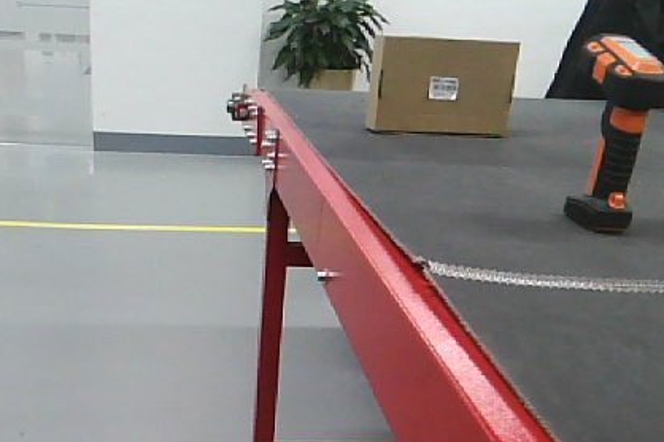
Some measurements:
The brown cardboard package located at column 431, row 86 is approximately 13 centimeters in width.
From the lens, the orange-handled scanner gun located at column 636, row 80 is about 78 centimeters away.
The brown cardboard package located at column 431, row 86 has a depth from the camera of 111 centimeters.
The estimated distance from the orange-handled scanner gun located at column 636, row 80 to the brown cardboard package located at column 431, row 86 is 36 centimeters.
